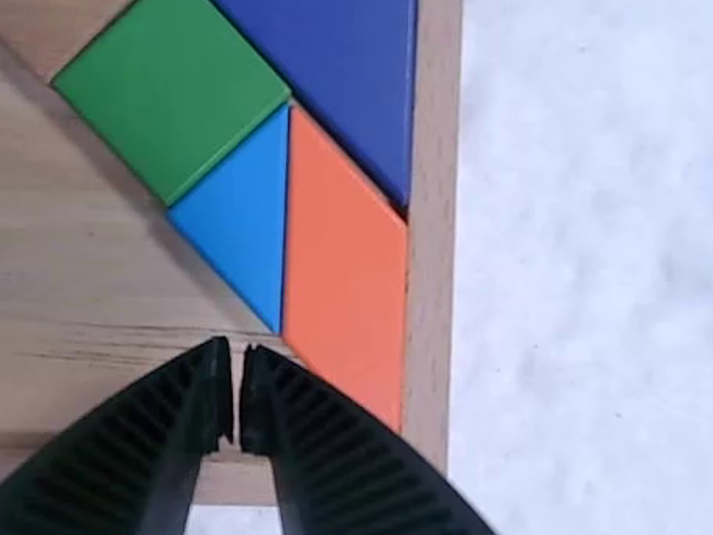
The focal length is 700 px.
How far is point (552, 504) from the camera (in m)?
0.152
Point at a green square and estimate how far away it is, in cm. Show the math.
Location: (174, 75)
Endpoints: (114, 24), (231, 149)
Apparent size = sqrt((231 - 114)^2 + (149 - 24)^2) = 171 px
Physical size ≈ 3.4 cm
Distance from the camera = focal length * physical size / apparent size = 700 * 3.4 / 171 = 13.9 cm
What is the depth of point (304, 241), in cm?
14.2
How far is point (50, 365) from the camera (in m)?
0.150
